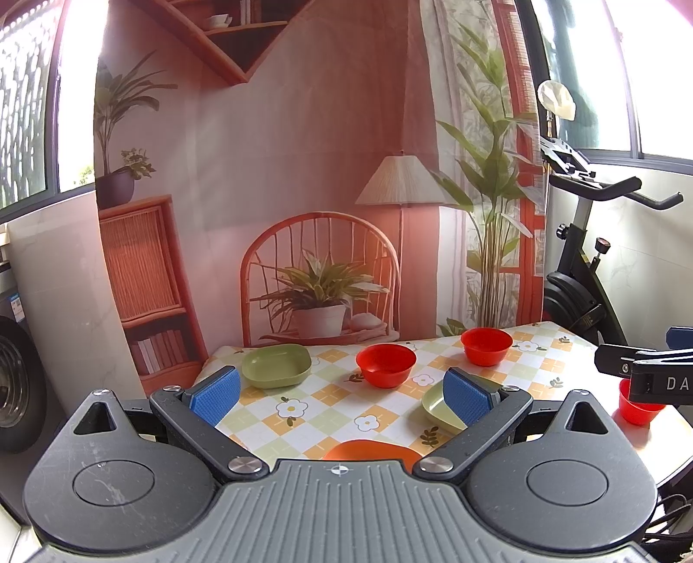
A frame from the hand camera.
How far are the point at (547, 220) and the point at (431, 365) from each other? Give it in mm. ~1024 mm
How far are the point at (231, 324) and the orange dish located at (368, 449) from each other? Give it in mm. ~538 mm
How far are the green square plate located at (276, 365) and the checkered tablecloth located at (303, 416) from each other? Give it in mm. ~190 mm
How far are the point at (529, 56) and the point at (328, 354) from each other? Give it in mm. ~1718 mm
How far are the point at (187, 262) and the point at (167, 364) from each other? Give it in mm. ~302 mm
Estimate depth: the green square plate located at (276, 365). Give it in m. I'd estimate 0.707 m.
